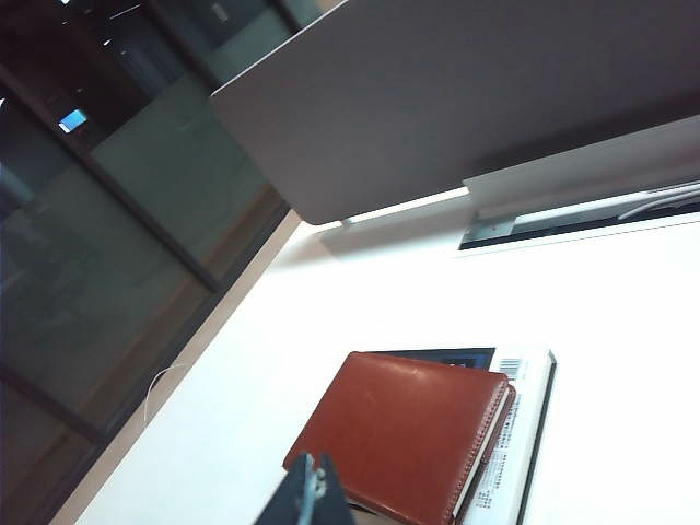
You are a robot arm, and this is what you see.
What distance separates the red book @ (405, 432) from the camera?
About 0.462m
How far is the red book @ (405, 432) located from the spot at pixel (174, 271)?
About 2.727m
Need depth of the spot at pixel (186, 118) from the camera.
About 3.224m
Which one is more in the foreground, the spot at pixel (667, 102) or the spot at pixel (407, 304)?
The spot at pixel (667, 102)
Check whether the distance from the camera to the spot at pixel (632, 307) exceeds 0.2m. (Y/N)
Y
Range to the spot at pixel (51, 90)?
About 2.740m
